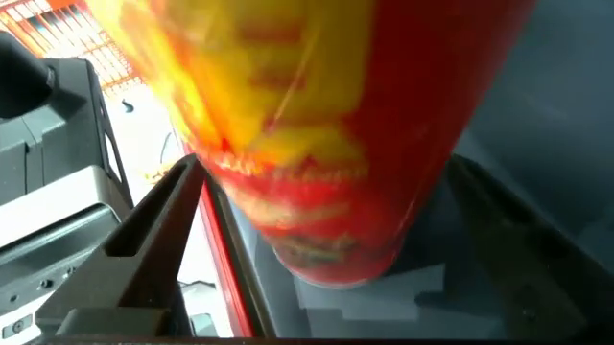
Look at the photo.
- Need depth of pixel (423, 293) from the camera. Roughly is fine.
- ~6 inches
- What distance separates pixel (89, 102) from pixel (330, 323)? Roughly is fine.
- ~16 inches
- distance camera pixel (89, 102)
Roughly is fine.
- ~15 inches
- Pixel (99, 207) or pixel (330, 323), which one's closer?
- Pixel (330, 323)
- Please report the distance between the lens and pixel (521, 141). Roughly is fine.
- ~7 inches
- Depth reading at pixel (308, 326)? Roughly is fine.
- ~6 inches
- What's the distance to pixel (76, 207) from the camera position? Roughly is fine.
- ~12 inches
